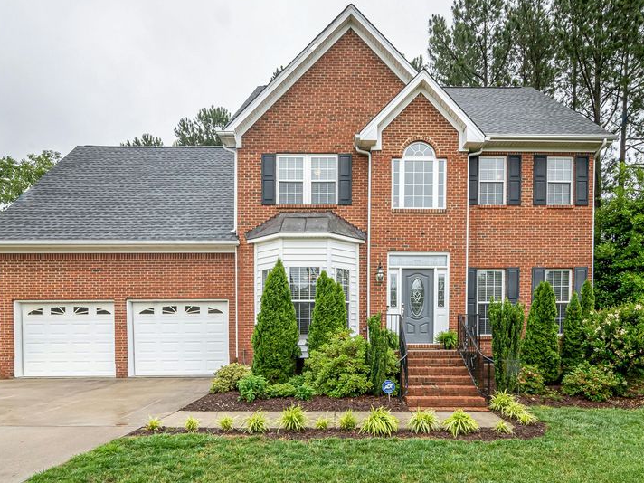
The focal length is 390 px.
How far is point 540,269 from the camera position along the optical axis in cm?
1100

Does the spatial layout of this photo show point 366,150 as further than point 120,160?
No

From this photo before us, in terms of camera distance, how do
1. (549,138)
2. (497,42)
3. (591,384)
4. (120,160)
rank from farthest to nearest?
(497,42) → (120,160) → (549,138) → (591,384)

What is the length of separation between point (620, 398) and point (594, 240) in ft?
16.4

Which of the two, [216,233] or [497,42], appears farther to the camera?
[497,42]

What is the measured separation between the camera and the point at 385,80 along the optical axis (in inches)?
432

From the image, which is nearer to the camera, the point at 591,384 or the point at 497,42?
the point at 591,384

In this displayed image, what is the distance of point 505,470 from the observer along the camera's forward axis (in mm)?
5172

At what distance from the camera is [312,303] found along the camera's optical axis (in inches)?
397

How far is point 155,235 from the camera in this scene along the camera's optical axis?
438 inches

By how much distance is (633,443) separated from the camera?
20.2 ft

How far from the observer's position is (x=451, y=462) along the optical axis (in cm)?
536

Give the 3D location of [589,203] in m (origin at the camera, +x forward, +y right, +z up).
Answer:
(11.05, 7.52, 1.06)

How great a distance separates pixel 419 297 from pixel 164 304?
7256mm

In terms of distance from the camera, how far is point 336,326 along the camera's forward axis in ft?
30.2

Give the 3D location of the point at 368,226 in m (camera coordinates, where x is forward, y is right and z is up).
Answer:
(10.58, 1.25, 0.40)

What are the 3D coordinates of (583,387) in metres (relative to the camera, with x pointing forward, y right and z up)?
(8.74, 5.83, -3.25)

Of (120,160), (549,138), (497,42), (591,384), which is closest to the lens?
(591,384)

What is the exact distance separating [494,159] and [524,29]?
12.2 m

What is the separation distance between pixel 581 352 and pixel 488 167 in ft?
17.3

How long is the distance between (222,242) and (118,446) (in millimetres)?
5919

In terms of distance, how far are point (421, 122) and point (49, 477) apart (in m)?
10.1

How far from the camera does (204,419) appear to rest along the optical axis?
23.5 feet
